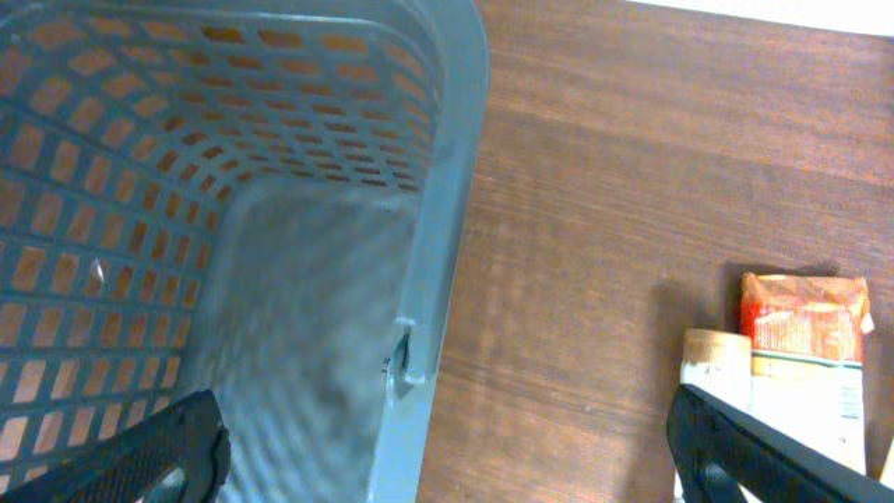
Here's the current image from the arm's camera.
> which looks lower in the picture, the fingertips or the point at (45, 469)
The point at (45, 469).
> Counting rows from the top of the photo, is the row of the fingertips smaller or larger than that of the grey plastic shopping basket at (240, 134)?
Larger.
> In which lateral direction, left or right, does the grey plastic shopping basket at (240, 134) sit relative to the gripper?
Left.
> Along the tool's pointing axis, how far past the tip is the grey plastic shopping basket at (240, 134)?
~29.1 centimetres.
